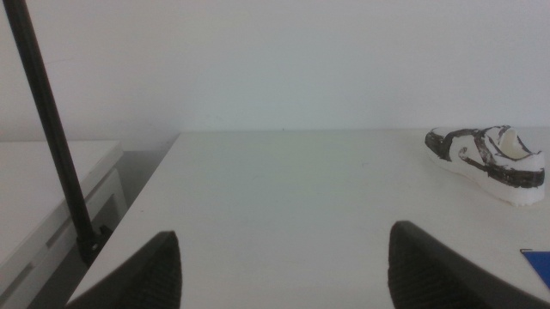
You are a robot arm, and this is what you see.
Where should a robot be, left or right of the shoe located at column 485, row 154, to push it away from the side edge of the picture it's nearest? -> right
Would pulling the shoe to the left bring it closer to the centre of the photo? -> yes
